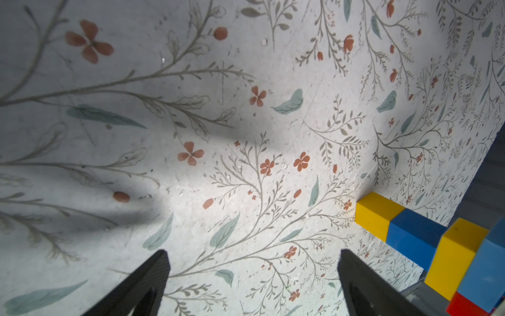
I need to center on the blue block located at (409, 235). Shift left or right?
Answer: right
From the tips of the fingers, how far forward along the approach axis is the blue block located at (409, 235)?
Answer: 6.3 cm
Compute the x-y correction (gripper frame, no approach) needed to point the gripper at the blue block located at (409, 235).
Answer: right: 15.8 cm, down: 5.6 cm
